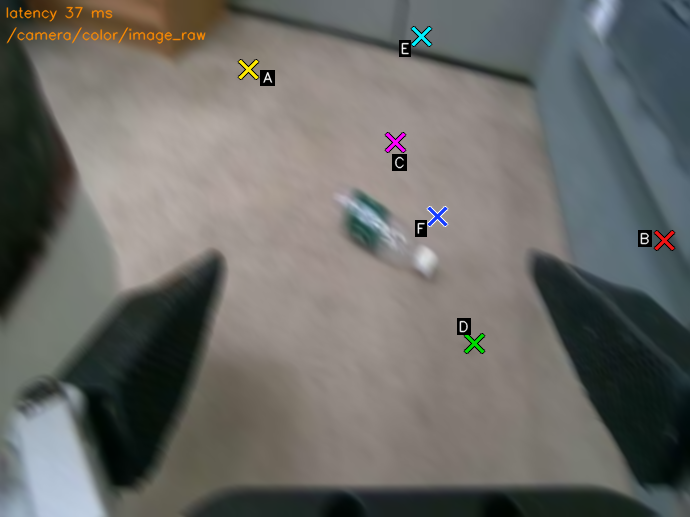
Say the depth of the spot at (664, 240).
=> 42.5 cm
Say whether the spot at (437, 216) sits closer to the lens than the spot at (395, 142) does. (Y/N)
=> Y
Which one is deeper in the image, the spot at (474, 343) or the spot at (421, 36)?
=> the spot at (421, 36)
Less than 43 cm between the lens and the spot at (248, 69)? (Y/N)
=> N
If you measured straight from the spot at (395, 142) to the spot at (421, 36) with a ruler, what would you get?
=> 46.1 cm
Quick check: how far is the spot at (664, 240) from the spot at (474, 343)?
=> 25.5 cm
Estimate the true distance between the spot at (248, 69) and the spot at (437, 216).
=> 63.0 cm
